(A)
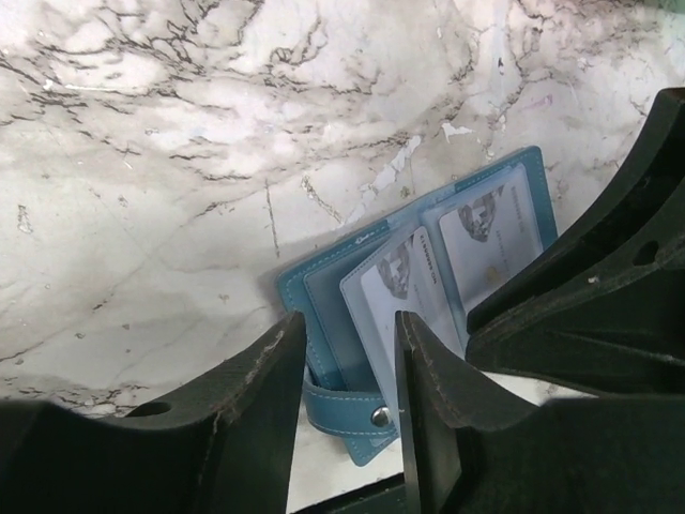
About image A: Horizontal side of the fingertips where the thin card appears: right
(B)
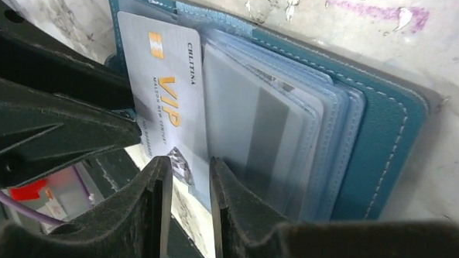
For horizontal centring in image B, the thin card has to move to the right.
